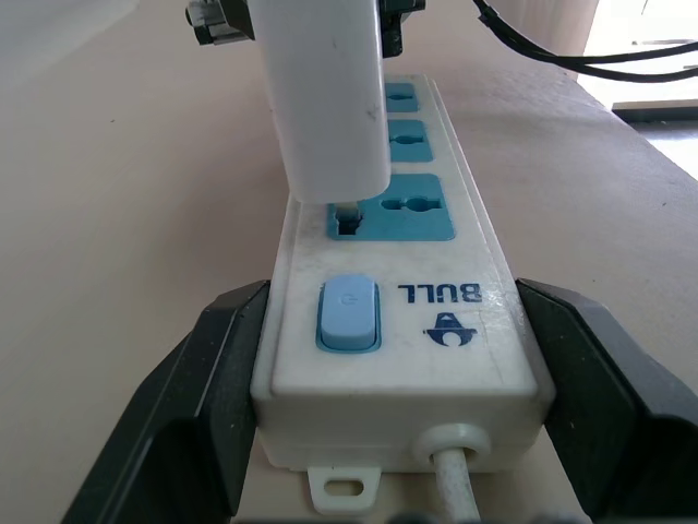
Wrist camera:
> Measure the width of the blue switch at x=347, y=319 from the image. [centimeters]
1.2cm
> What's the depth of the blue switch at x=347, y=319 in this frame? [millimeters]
87mm
